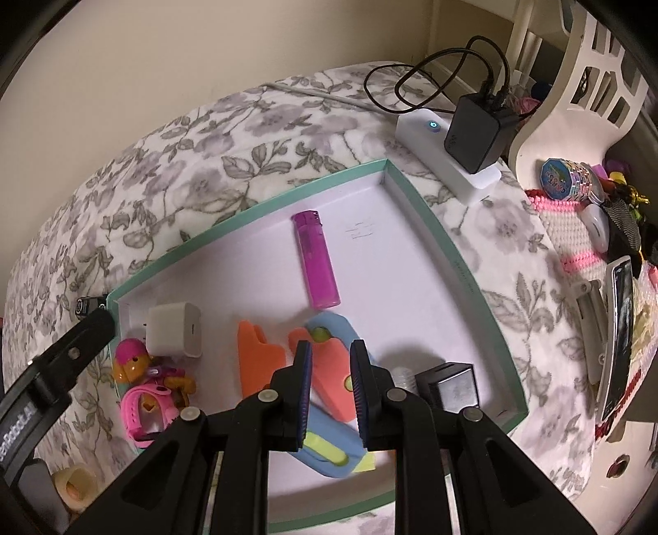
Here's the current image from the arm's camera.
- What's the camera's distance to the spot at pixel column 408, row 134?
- 21.6 centimetres
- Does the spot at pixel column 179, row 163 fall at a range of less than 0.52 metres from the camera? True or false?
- true
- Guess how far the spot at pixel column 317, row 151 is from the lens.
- 23.4 centimetres
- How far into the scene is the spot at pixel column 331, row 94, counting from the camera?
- 27.4 centimetres
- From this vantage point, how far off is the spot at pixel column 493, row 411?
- 14.7 centimetres
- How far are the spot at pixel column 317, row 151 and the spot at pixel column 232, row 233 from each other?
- 12.2 centimetres
